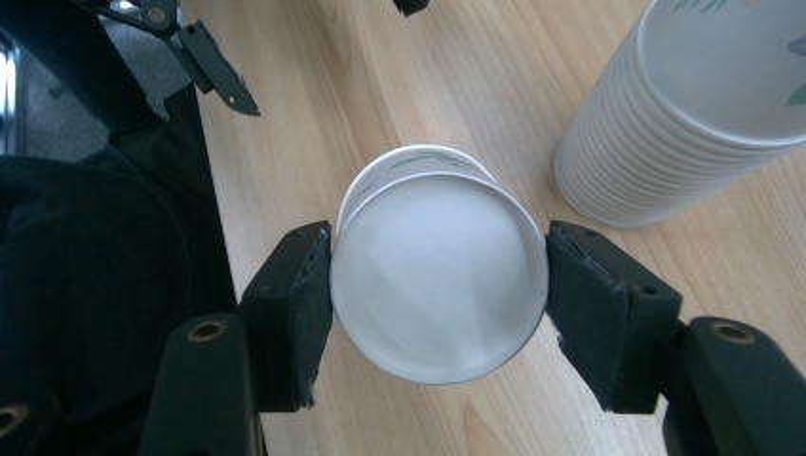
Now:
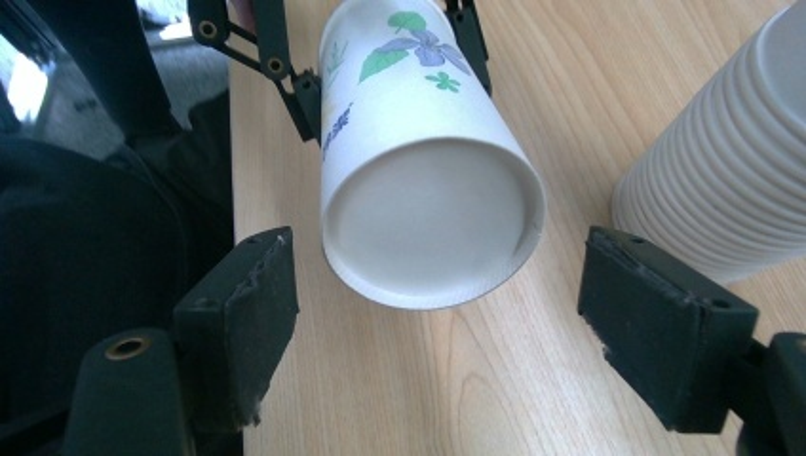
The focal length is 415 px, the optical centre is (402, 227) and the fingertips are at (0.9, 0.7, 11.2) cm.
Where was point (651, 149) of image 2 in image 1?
[578, 113]
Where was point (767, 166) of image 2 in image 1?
[654, 138]
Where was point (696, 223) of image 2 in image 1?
[612, 180]
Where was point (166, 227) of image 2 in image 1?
[163, 223]
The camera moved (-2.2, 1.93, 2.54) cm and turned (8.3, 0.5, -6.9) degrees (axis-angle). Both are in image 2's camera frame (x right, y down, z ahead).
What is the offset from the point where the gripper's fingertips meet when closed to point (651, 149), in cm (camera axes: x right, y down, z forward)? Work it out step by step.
In image 1: (578, 113)
Lens distortion: small
Corrected for the turn = (578, 113) rotated by (-8.3, -0.5, 6.9) degrees = (578, 197)
Disparity in x = 578 - 651 = -73 px
Pixels from centre = 578 - 402 = 176 px
Depth = (focal length * move right - pixels from centre * move ahead) / disparity = (415 * (-2.2) - 176 * 2.54) / (-73) = (-913 - 447.04) / (-73) = -1360.04 / (-73) = 18.6 cm
Right of the camera = (x - centre x) * depth / focal length = (651 - 402) * 18.6 / 415 = 11.2 cm
Down from the camera = (y - centre y) * depth / focal length = (149 - 227) * 18.6 / 415 = -3.5 cm
Offset = (right, down, depth) - fingertips = (11.2, -3.5, 18.6) - (0.9, 0.7, 11.2) = (10.3, -4.2, 7.4) cm
Is that point where the fingertips would close? no
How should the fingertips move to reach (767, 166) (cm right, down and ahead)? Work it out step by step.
In image 1: (654, 138)
Lens distortion: small
Corrected for the turn = (654, 138) rotated by (-8.3, -0.5, 6.9) degrees = (650, 229)
Disparity in x = 650 - 767 = -117 px
Pixels from centre = 650 - 402 = 248 px
Depth = (focal length * move right - pixels from centre * move ahead) / disparity = (415 * (-2.2) - 248 * 2.54) / (-117) = (-913 - 629.92) / (-117) = -1542.92 / (-117) = 13.2 cm
Right of the camera = (x - centre x) * depth / focal length = (767 - 402) * 13.2 / 415 = 11.6 cm
Down from the camera = (y - centre y) * depth / focal length = (166 - 227) * 13.2 / 415 = -1.9 cm
Offset = (right, down, depth) - fingertips = (11.6, -1.9, 13.2) - (0.9, 0.7, 11.2) = (10.7, -2.6, 2.0) cm
Is that point where the fingertips would close? no
